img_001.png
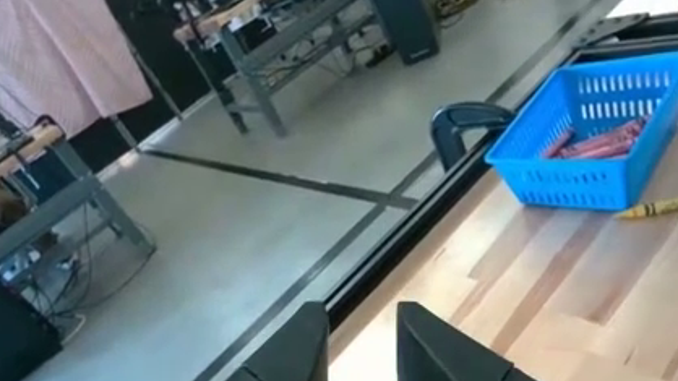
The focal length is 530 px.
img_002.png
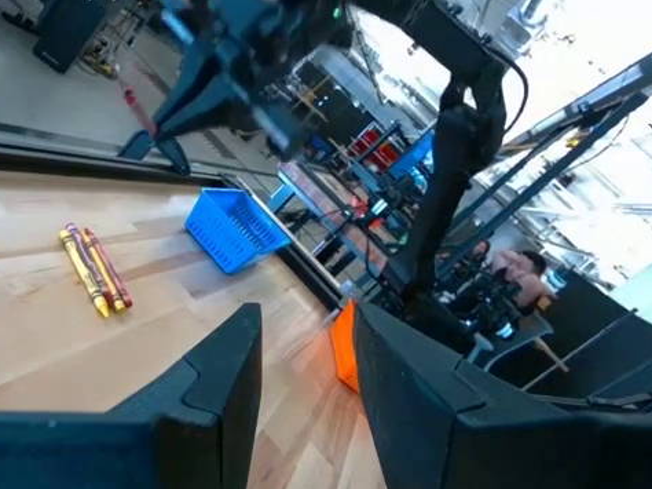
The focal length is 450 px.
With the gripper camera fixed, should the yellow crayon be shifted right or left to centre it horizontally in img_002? Right.
